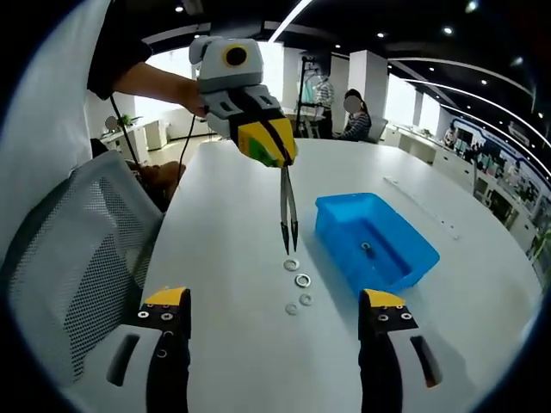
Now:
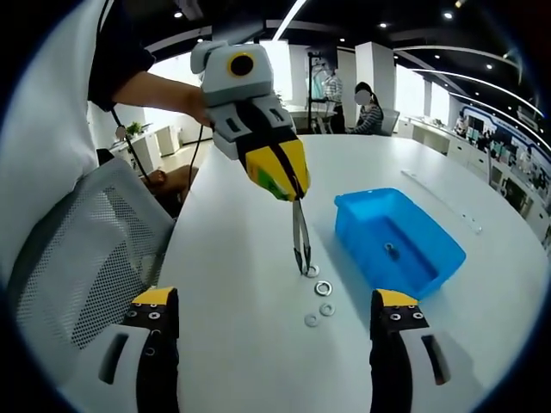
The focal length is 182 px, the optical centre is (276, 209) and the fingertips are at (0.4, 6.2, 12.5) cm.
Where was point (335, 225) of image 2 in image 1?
[315, 225]
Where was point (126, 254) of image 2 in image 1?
[114, 244]
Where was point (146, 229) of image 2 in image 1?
[136, 221]
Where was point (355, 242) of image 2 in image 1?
[334, 241]
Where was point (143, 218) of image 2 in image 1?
[133, 210]
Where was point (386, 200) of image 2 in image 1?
[365, 204]
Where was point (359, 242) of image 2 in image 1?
[338, 241]
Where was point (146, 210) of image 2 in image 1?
[136, 202]
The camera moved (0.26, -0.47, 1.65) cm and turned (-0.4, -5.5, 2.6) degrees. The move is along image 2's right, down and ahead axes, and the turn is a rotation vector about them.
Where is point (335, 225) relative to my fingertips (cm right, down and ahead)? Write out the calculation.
Same point in image 1: (315, 225)
Lens distortion: small
With the camera's turn undone = (315, 225) rotated by (0.4, 5.5, -2.6) degrees = (334, 222)
Disparity in y = 222 - 225 = -3 px, too small to triangulate
Depth by eye ~ 25.0 cm
Right of the camera ~ 8.4 cm
Down from the camera ~ 2.3 cm
Offset = (right, down, depth) - fingertips = (8.4, 2.3, 25.0) - (0.4, 6.2, 12.5) = (8.0, -3.9, 12.5) cm
Would closing now pinch that exact spot? no
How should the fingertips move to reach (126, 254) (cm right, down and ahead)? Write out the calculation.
Same point in image 1: (114, 244)
Lens distortion: too large to triangulate
Depth by eye ~ 18.1 cm
Right of the camera ~ -20.7 cm
Down from the camera ~ 6.1 cm
Offset = (right, down, depth) - fingertips = (-20.7, 6.1, 18.1) - (0.4, 6.2, 12.5) = (-21.1, -0.1, 5.6) cm
Would closing now pinch that exact spot? no
